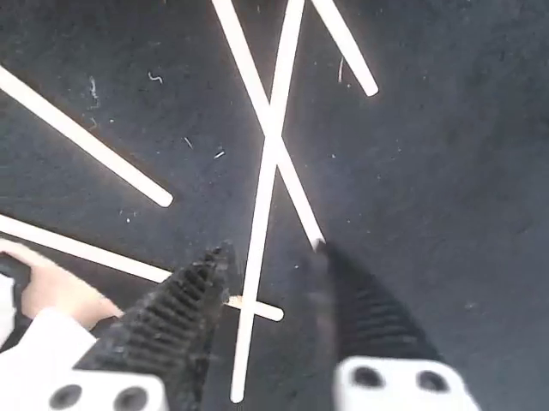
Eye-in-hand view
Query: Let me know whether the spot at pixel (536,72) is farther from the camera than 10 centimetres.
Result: Yes
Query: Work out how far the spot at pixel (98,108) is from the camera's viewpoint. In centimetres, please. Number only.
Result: 13.9
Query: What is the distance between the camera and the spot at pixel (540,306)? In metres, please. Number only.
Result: 0.201
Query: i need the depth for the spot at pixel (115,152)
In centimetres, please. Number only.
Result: 14.5
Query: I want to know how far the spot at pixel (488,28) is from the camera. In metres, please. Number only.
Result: 0.144
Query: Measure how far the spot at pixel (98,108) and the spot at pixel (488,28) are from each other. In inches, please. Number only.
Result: 5.7
